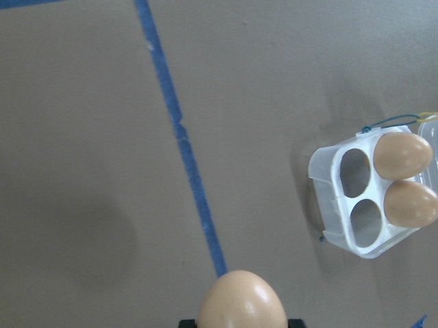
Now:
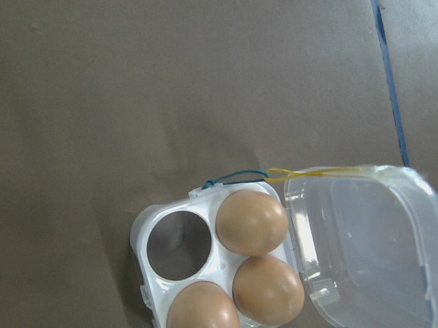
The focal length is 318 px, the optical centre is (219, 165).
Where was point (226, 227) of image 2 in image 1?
[381, 159]
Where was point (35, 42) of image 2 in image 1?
[246, 33]
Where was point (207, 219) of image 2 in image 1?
[368, 154]
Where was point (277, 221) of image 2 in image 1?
[426, 151]
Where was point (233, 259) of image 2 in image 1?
[383, 183]
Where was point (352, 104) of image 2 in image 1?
out of view
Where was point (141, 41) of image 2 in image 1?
[306, 25]
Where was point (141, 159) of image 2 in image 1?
[311, 115]
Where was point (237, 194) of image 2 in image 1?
[387, 135]
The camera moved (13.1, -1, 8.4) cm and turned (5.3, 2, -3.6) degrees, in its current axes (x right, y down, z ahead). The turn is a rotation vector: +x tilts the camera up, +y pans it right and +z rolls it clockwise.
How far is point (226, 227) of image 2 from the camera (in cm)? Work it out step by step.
In image 1: (381, 159)
Lens distortion: small
Without the rotation = (381, 159) rotated by (-5.3, -2, 3.6) degrees = (367, 198)
Disparity in x = 367 - 226 = 141 px
Pixels from centre = 367 - 219 = 148 px
Depth = (focal length × move right - pixels from centre × move ahead) / disparity = (318 × 13.1 - 148 × 8.4) / 141 = (4165.8 - 1243.2) / 141 = 2922.6 / 141 = 20.7 cm
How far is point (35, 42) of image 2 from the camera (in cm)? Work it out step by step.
In image 1: (246, 33)
Lens distortion: small
Without the rotation = (246, 33) rotated by (-5.3, -2, 3.6) degrees = (241, 68)
Disparity in x = 241 - 35 = 206 px
Pixels from centre = 241 - 219 = 22 px
Depth = (focal length × move right - pixels from centre × move ahead) / disparity = (318 × 13.1 - 22 × 8.4) / 206 = (4165.8 - 184.8) / 206 = 3981 / 206 = 19.3 cm
